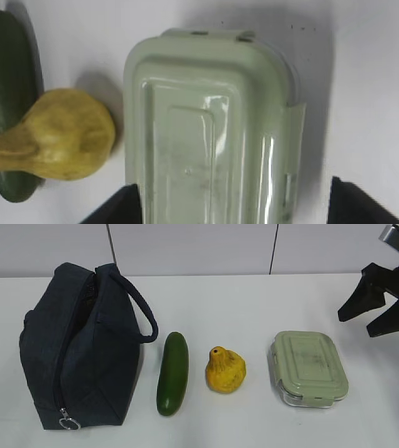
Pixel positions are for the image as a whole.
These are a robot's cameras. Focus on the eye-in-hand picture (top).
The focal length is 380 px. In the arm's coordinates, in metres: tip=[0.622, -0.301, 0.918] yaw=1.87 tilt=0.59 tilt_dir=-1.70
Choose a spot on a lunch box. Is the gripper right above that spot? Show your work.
Lunch box: pixel (210, 157)
Going straight down, the gripper lands at: (338, 140)
Offset right in the picture ≈ -0.049 m
Offset up in the picture ≈ -0.003 m
Picture right, in the arm's axes = (cos(yaw), sin(yaw)) = (cos(1.87), sin(1.87)) = (-0.295, 0.956)
Picture up, in the arm's axes = (-sin(yaw), cos(yaw)) = (-0.956, -0.295)
Move = offset right × picture right + offset up × picture up = -0.049 × (-0.295, 0.956) + (-0.003) × (-0.956, -0.295) = (0.017, -0.046) m
New position = tip + move = (0.622, -0.301) + (0.017, -0.046) = (0.639, -0.347) m
Distance to move = √(0.017² + (-0.046)²) = 0.049 m
Lined up (within 0.02 m)? 0.049 ≥ 0.02, so no
